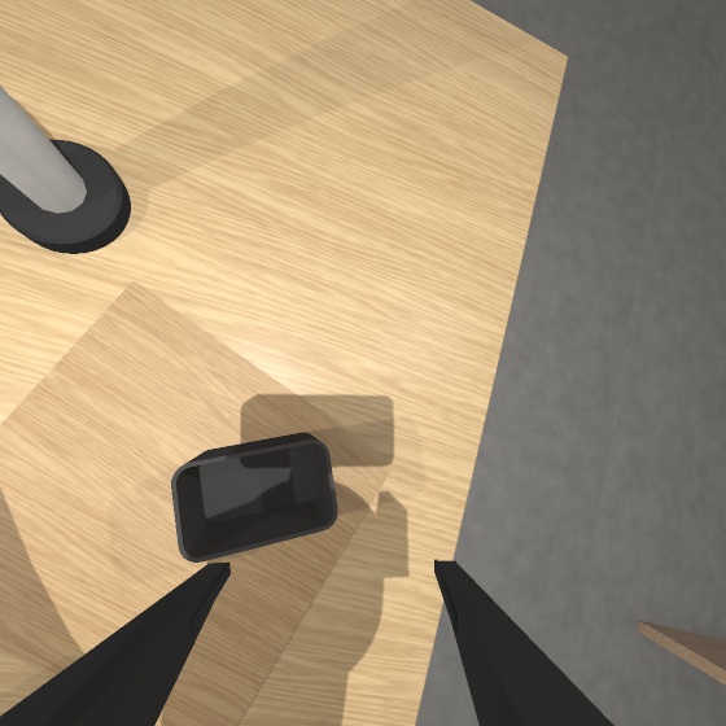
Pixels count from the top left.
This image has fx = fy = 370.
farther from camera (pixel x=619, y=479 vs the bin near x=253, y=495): Pixel x=619, y=479.
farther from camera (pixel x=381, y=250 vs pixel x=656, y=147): Pixel x=656, y=147.
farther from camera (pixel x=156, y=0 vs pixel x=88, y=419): Pixel x=156, y=0.
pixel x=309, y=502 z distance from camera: 0.32 m.
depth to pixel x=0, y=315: 0.29 m.
